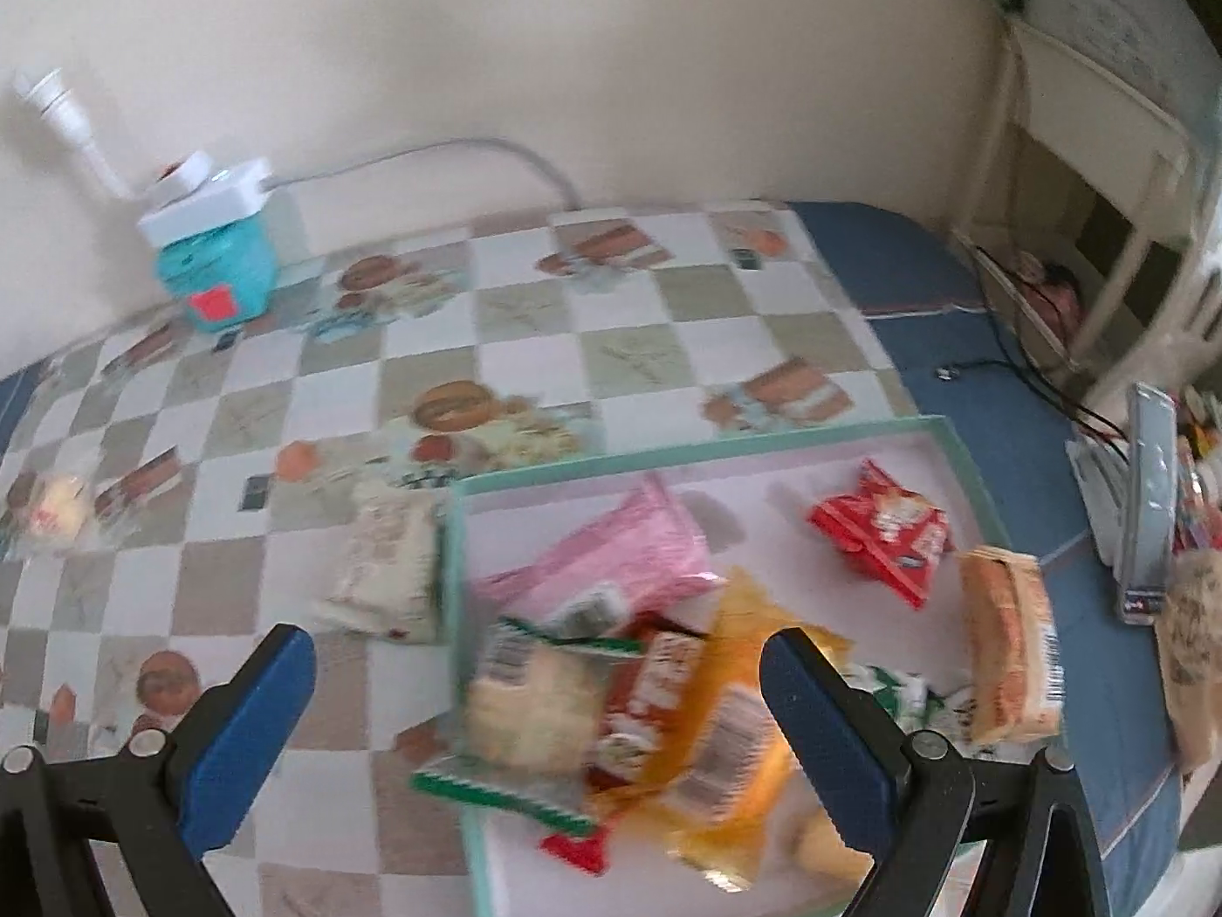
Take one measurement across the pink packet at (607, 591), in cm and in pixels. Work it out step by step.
True size ≈ 4.5 cm
Endpoints: (571, 534), (629, 625)
Size in pixels = sqrt((629 - 571)^2 + (625 - 534)^2) = 108 px
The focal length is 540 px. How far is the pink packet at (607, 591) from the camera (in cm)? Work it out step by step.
Distance = focal length * true size / size in pixels = 540 * 4.5 / 108 = 22.5 cm
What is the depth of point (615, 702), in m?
0.198
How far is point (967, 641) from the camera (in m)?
0.209
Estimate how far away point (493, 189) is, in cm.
41.5
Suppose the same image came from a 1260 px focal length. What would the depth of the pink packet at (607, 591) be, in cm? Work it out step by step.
Distance = focal length * true size / size in pixels = 1260 * 4.5 / 108 = 52.5 cm
